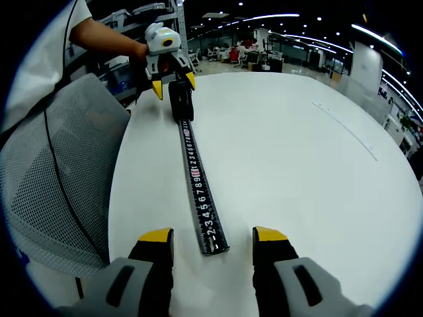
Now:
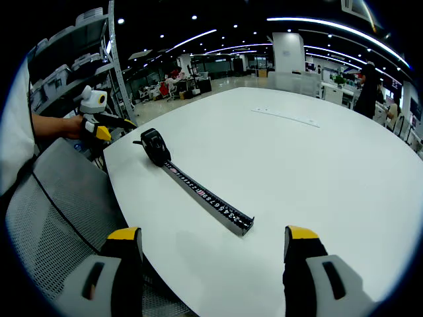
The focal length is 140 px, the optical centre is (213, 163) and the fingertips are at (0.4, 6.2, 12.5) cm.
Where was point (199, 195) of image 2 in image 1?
[191, 175]
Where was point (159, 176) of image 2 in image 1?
[170, 134]
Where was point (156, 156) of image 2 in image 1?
[176, 110]
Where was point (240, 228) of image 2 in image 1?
[205, 247]
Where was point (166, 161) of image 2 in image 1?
[185, 120]
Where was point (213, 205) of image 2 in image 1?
[197, 198]
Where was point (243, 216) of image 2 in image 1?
[220, 234]
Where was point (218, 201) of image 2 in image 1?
[207, 194]
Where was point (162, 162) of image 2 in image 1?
[181, 119]
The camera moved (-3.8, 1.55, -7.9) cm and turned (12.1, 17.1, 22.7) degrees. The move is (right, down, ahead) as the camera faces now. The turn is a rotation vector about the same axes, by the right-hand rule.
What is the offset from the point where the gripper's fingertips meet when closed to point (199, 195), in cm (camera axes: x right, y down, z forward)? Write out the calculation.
In image 1: (191, 175)
Lens distortion: small
Corrected for the turn = (191, 175) rotated by (-12.1, -17.1, -22.7) degrees = (157, 226)
Parallax in x = 157 - 199 = -42 px
Pixels from centre = 157 - 213 = -56 px
Depth = (focal length * move right - pixels from centre * move ahead) / parallax = (140 * (-3.8) - (-56) * (-7.9)) / (-42) = (-532 - 442.4) / (-42) = -974.4 / (-42) = 23.2 cm
Right of the camera = (x - centre x) * depth / focal length = (199 - 213) * 23.2 / 140 = -2.3 cm
Down from the camera = (y - centre y) * depth / focal length = (195 - 163) * 23.2 / 140 = 5.3 cm
Offset = (right, down, depth) - fingertips = (-2.3, 5.3, 23.2) - (0.4, 6.2, 12.5) = (-2.7, -0.9, 10.7) cm
Between the fingers? no
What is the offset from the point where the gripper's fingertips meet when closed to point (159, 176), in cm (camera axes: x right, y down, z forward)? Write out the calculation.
In image 1: (170, 134)
Lens distortion: small
Corrected for the turn = (170, 134) rotated by (-12.1, -17.1, -22.7) degrees = (116, 192)
Parallax in x = 116 - 159 = -43 px
Pixels from centre = 116 - 213 = -97 px
Depth = (focal length * move right - pixels from centre * move ahead) / parallax = (140 * (-3.8) - (-97) * (-7.9)) / (-43) = (-532 - 766.3) / (-43) = -1298.3 / (-43) = 30.2 cm
Right of the camera ≈ -12.3 cm
Down from the camera ≈ 2.9 cm
Offset = (right, down, depth) - fingertips = (-12.3, 2.9, 30.2) - (0.4, 6.2, 12.5) = (-12.7, -3.3, 17.7) cm
Between the fingers? no
